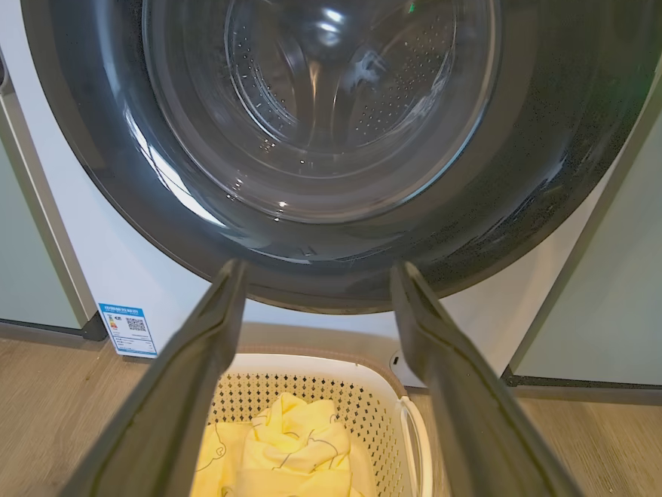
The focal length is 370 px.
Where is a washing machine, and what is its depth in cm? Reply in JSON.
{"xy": [324, 117], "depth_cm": 36.1}
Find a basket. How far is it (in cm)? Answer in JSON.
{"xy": [378, 412], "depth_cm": 45.8}
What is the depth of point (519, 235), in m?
0.34
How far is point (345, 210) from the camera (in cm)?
38.5
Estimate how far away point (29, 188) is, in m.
0.42
